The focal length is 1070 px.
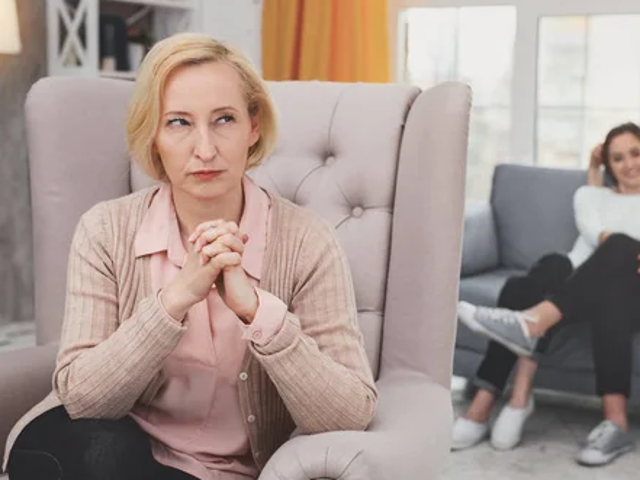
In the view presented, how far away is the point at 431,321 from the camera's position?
63.0 inches

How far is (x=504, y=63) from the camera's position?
4474 millimetres

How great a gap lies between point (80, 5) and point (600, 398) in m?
2.46

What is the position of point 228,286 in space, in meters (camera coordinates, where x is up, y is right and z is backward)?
(-0.05, -0.11, -1.27)

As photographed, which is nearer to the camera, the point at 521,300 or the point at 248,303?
the point at 248,303

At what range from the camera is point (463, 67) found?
457 cm

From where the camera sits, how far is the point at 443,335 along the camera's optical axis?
159 cm

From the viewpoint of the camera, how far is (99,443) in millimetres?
1230

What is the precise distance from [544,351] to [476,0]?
6.31 ft

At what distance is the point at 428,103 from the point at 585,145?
2907 mm

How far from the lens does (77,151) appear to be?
1.81 m

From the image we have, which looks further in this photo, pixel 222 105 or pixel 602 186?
pixel 602 186

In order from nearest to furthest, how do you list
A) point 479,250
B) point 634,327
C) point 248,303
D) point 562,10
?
1. point 248,303
2. point 634,327
3. point 479,250
4. point 562,10

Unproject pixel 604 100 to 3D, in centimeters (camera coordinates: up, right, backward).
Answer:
(57, 116, -436)

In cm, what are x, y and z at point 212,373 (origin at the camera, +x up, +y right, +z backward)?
(-17, -14, -138)

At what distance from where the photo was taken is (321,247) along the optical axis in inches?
55.9

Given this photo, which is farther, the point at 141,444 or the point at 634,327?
the point at 634,327

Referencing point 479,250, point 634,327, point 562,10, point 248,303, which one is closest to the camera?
point 248,303

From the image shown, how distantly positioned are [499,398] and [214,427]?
210cm

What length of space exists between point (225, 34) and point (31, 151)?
10.2 ft

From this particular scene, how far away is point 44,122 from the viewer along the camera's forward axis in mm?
1815

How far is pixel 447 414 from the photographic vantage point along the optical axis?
4.82ft

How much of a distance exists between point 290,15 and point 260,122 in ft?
10.6
